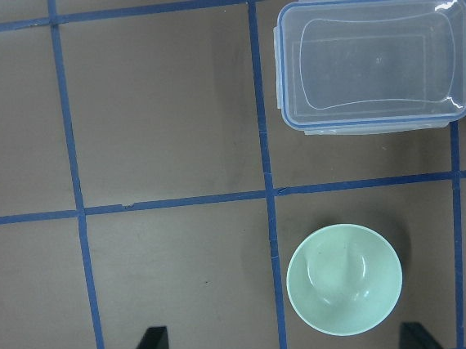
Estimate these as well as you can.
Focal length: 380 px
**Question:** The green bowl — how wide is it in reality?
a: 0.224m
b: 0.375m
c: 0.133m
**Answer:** c

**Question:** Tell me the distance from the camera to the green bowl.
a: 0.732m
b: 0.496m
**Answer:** b

